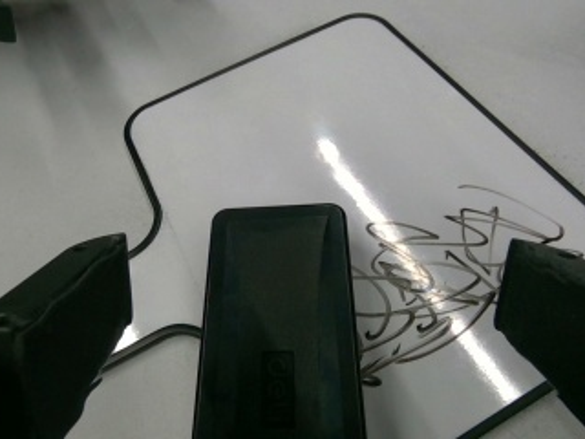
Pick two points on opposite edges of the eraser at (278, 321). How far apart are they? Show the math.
Actual span ≈ 4.8 cm
Endpoints: (203, 321), (355, 321)
Span in the image = 355 - 203 = 152 px
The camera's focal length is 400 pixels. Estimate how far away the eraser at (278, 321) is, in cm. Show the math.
Distance from the camera = focal length · actual span / span in the image = 400 · 4.8 / 152 = 12.6 cm
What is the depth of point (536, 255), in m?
0.078
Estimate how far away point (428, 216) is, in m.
0.168
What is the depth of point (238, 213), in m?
0.145
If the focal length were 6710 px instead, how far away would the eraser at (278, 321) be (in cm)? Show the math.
Distance from the camera = focal length · actual span / span in the image = 6710 · 4.8 / 152 = 211.9 cm
